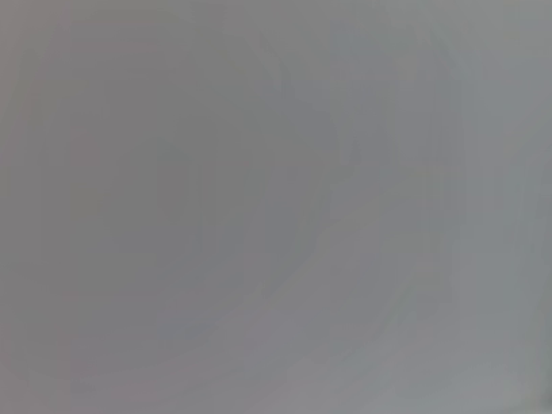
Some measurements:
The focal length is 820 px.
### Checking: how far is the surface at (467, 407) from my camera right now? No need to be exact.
About 66 centimetres

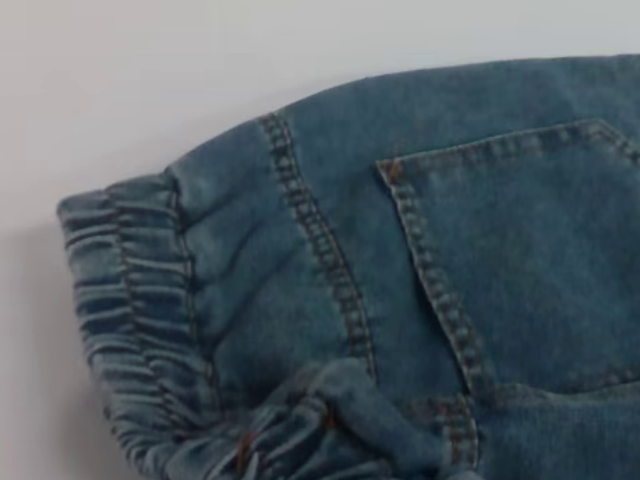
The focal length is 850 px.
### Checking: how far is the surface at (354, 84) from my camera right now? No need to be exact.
About 37 centimetres

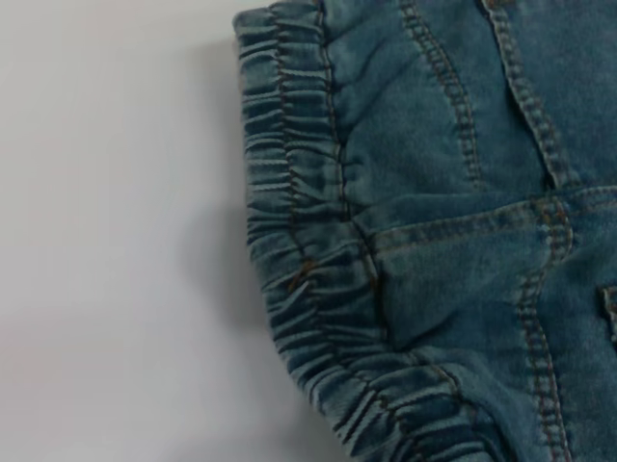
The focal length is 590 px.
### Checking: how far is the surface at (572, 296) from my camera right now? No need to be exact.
About 26 centimetres

